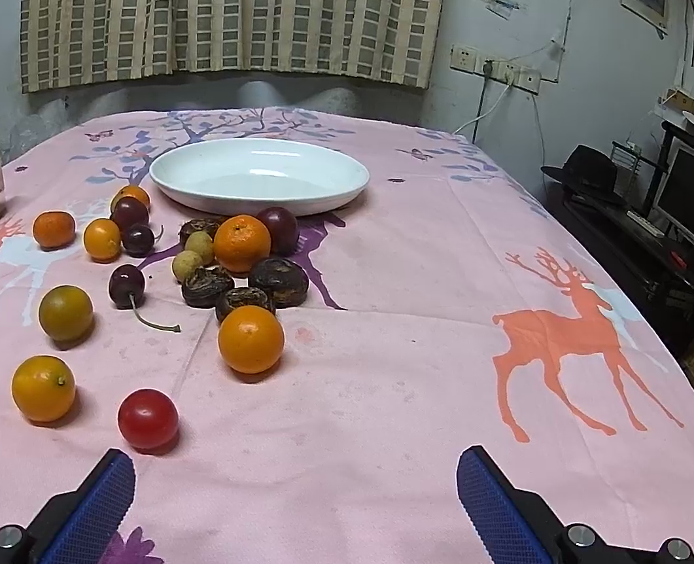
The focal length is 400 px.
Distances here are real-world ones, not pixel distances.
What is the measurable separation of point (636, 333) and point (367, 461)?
30.7 centimetres

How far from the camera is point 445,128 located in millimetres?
1306

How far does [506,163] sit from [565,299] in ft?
3.850

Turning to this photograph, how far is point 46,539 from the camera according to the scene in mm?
50

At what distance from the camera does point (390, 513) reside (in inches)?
5.96

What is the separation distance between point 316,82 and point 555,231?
3.305ft

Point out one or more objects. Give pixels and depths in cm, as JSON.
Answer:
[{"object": "green-brown citrus", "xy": [66, 313], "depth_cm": 20.4}, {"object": "empty white oval dish", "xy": [259, 175], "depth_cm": 50.4}, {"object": "red cherry tomato", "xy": [148, 419], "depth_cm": 15.7}, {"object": "orange citrus", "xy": [43, 387], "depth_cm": 15.1}, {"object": "tangerine", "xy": [250, 339], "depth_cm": 20.6}]

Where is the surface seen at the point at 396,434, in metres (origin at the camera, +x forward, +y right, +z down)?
(0.195, 0.027, 0.077)

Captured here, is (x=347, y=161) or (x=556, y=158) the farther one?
(x=556, y=158)

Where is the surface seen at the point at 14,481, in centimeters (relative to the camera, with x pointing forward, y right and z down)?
(12.0, -15.2, 8.7)

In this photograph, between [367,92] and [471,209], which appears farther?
[367,92]

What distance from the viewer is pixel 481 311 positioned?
30.5 centimetres

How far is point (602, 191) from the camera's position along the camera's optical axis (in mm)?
1121

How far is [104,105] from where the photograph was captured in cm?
116.3

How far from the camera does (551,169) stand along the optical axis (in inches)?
50.04

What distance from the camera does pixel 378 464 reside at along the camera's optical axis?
179 millimetres

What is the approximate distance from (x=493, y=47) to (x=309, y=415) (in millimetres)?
1414

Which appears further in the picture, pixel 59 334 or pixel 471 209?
pixel 471 209
